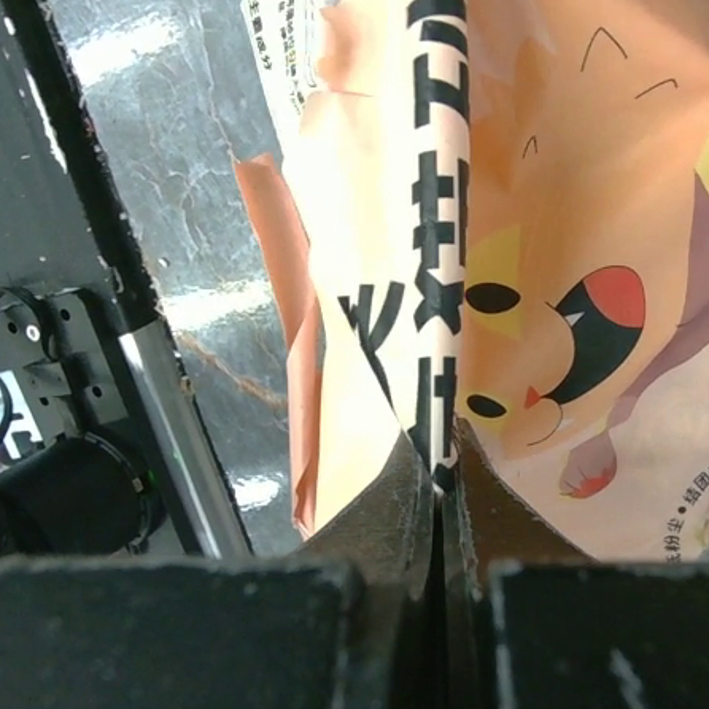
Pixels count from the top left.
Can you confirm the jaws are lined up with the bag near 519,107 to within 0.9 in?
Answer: no
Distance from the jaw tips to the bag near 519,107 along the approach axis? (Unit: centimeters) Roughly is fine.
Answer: 4 cm
